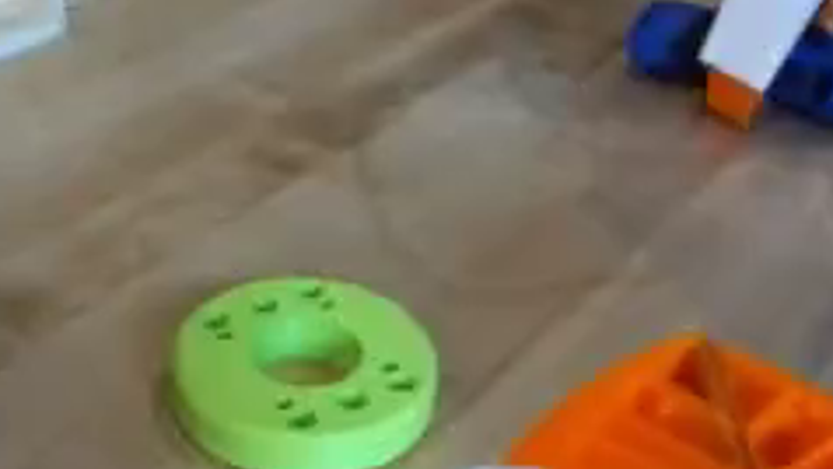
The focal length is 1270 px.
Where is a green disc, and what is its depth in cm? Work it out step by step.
Position in the image: (302, 351)
Opposite edges: (173, 379), (435, 379)
Span in pixels = 435 - 173 = 262 px
Real span ≈ 8.5 cm
Depth = focal length · real span / span in pixels = 1270 · 8.5 / 262 = 41.2 cm
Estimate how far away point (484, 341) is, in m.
0.467
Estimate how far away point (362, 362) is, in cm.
42.1
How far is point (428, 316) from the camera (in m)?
0.476
